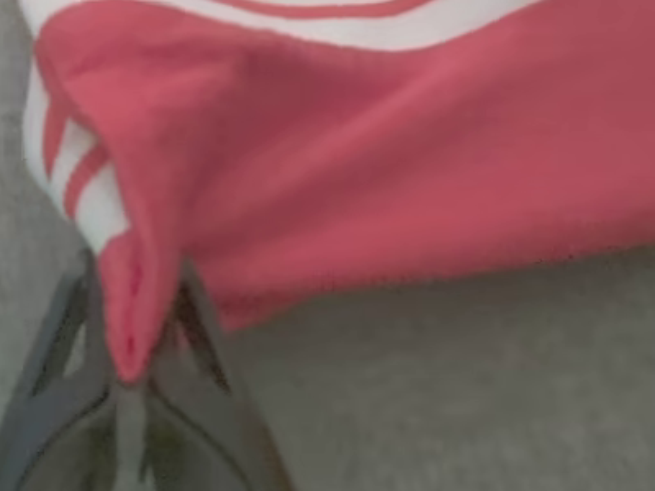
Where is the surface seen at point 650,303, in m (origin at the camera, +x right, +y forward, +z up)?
(0.059, 0.171, -0.011)

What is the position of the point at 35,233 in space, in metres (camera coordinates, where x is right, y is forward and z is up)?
(-0.048, 0.127, 0.002)

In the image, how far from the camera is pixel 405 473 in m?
0.133

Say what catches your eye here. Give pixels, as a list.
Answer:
- red cloth [552,107]

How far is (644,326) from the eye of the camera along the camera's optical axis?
16.7 centimetres

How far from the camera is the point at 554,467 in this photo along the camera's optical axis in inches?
5.70

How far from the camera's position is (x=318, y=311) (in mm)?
141

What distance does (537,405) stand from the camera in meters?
0.149

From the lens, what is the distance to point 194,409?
7.7 centimetres

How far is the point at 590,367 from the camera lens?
158 mm

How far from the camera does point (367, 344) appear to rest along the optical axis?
0.141 metres
